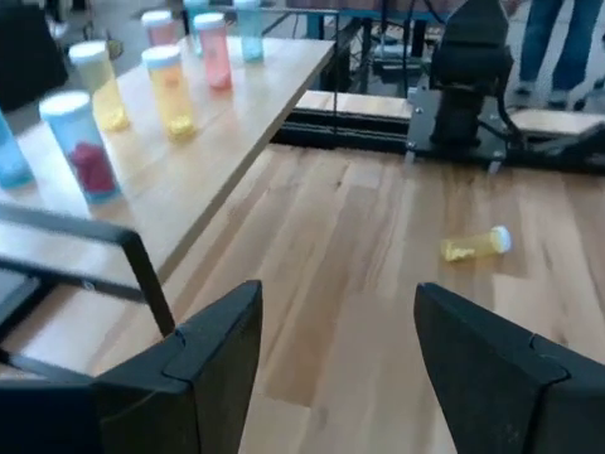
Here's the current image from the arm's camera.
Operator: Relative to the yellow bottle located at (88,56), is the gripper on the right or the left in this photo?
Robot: right
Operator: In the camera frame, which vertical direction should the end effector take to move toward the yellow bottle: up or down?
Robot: up
